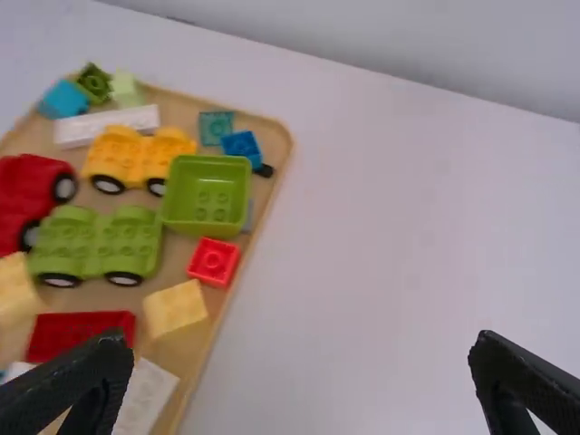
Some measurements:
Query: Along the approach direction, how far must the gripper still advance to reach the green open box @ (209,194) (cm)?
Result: 21.2
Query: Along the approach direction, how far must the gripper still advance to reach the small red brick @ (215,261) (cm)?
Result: 16.7
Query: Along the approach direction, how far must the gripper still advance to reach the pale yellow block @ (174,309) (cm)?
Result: 13.1
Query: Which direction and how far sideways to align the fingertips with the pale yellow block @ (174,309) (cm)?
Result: 9.0 to the left
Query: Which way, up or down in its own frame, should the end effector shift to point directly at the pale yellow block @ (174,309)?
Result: down
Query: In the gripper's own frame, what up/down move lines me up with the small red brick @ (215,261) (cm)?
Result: 7.9 down
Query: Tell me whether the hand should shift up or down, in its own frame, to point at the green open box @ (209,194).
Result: down
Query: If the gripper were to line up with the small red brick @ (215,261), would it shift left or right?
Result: left
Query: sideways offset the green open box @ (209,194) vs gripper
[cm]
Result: 7.6 to the left
